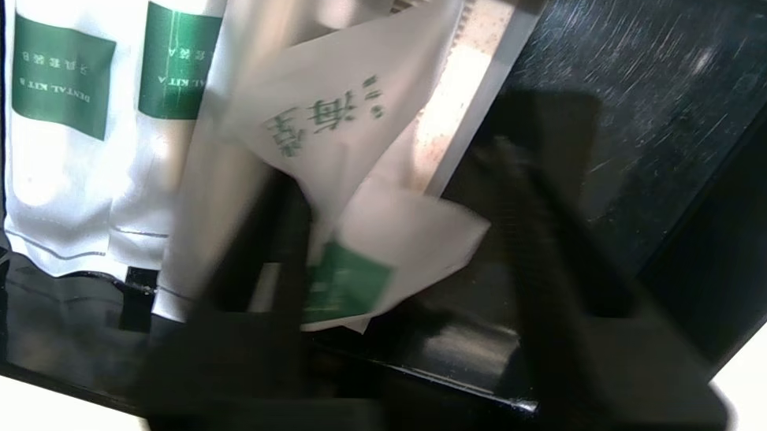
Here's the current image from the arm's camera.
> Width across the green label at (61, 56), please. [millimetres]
Somewhere near 25 mm.
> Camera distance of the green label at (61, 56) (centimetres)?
I'd estimate 13.2 cm.
